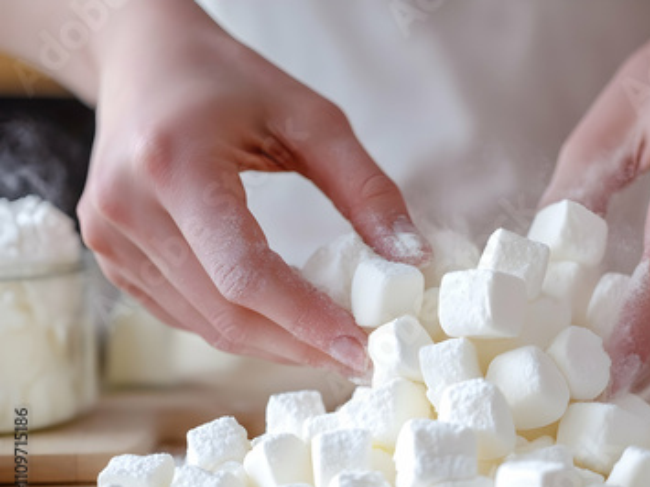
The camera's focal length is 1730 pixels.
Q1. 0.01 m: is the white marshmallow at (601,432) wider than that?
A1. Yes

